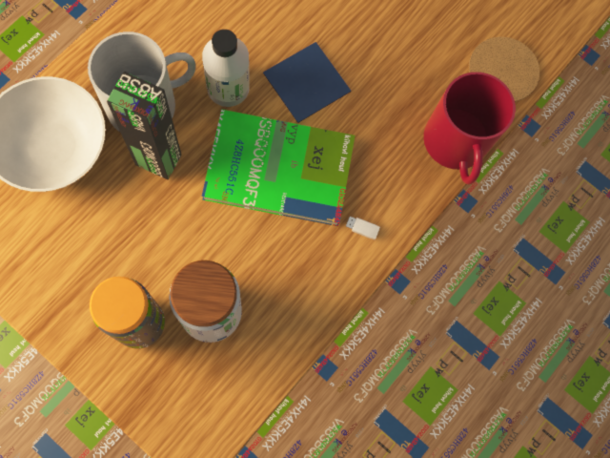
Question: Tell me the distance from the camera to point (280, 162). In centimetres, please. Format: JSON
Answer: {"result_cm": 94.1}

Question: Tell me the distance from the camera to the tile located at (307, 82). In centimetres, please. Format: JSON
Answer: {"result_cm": 98.6}

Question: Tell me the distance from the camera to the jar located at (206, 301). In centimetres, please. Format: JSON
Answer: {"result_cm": 76.6}

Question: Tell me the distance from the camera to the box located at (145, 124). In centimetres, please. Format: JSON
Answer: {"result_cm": 77.1}

